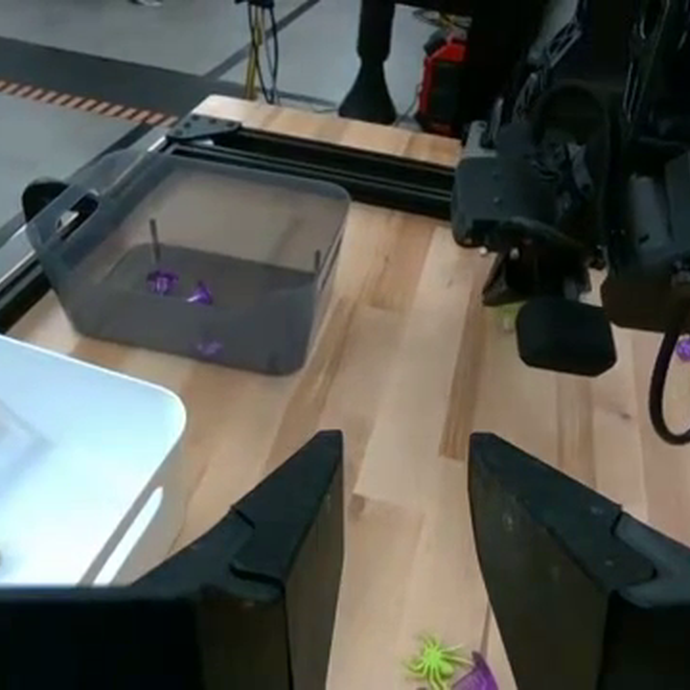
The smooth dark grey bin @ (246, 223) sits 44.7 cm from the gripper's fingertips.
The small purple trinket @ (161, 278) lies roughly 41.3 cm from the fingertips.
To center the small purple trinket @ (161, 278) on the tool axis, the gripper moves 16.0 cm to the left and 5.7 cm down.
